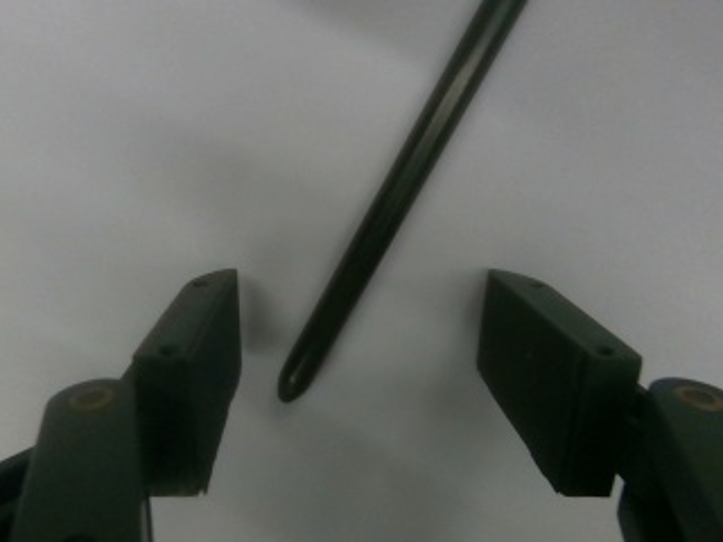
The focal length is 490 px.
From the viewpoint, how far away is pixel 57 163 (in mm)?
110

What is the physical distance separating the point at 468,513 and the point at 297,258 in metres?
0.08

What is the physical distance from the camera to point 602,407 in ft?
0.23

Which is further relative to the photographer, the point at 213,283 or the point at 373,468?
the point at 373,468

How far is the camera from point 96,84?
10.6 centimetres

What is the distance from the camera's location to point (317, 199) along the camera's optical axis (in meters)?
0.11

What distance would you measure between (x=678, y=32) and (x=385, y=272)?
7.9cm

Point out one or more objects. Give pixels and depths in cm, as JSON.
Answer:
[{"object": "thin black pen", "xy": [403, 193], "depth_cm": 11.1}]

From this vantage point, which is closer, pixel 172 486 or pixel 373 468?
pixel 172 486

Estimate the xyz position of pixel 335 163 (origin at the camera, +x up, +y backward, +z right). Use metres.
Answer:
(0.024, -0.112, -0.006)

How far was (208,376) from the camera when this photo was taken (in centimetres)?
7.4

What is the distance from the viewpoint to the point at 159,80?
10.7 centimetres

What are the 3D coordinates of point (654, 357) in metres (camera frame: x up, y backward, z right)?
(-0.021, -0.124, 0.069)

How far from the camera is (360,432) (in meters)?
0.13

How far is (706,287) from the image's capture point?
120 mm

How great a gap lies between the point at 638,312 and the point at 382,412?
2.55 inches

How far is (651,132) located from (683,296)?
39 mm

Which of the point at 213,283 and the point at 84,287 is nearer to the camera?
the point at 213,283
